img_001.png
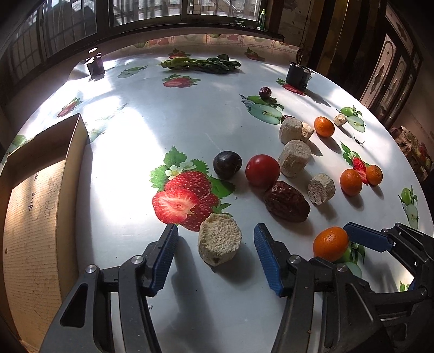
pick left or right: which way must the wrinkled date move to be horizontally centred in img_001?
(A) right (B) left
(B) left
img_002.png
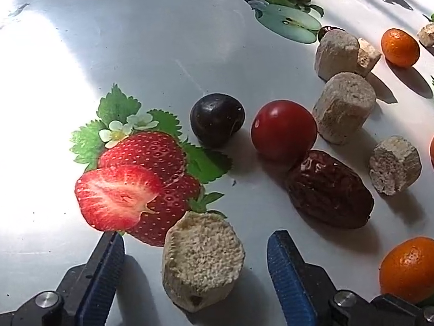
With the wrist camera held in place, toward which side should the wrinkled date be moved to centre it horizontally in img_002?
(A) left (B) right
(A) left
